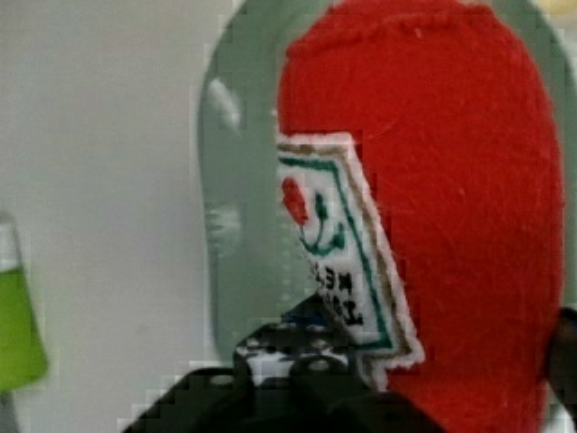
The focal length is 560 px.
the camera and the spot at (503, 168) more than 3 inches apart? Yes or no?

Yes

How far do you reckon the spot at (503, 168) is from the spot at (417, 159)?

Roughly 0.7 inches.

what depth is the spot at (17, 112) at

It's about 13.1 inches away.

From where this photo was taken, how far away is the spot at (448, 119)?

It's roughly 4.3 inches from the lens.

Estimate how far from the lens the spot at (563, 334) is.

The spot at (563, 334) sits about 5.3 inches away.

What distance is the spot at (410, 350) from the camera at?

Its depth is about 4.9 inches.

